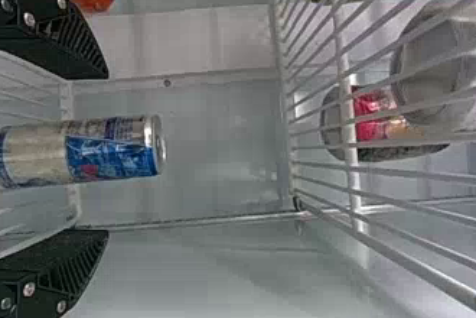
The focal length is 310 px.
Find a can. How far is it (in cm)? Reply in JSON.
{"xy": [65, 152], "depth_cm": 24.1}
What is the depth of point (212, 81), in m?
0.410
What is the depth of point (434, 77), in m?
0.144
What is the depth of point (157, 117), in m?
0.261
